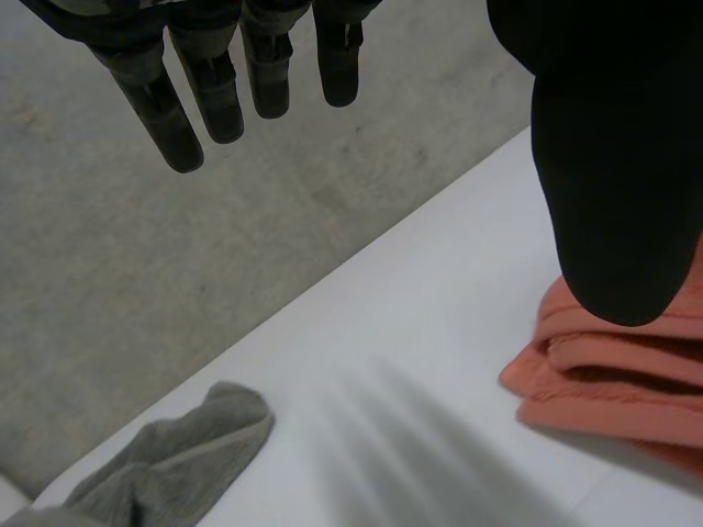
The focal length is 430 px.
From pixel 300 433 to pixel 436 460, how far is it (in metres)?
0.14

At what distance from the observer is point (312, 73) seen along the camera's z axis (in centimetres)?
66.4

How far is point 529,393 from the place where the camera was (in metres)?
0.26

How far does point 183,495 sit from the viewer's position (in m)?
0.34

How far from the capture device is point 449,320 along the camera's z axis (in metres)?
0.38

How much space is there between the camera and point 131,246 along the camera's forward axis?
610mm

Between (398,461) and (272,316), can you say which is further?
(272,316)

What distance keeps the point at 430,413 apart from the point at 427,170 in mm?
539

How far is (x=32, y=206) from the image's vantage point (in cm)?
56.3

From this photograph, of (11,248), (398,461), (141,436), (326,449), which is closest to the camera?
(398,461)

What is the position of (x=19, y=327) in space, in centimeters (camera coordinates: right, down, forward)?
(-44.9, 8.2, 57.6)

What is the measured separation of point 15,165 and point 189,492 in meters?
0.48

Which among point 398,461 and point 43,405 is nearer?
point 398,461

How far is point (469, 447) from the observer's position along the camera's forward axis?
0.824 ft

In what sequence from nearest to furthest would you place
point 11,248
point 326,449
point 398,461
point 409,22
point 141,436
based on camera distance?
point 398,461 → point 326,449 → point 141,436 → point 11,248 → point 409,22

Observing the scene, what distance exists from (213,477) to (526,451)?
249mm

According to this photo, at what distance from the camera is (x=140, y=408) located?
64.1cm

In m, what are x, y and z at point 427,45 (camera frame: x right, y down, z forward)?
(0.127, -0.374, 0.723)

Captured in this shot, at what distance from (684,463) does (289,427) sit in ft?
0.92

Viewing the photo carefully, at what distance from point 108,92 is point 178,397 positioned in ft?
1.41

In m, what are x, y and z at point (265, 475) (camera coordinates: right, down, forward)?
(-0.068, 0.163, 0.334)

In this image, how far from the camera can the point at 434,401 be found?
30.0cm

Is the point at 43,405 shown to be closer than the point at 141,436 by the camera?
No
